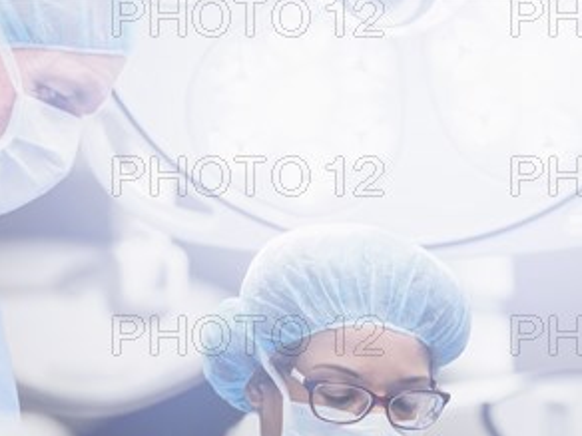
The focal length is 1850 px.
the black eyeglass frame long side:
0.14 m.
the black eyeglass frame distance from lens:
1.63 m.
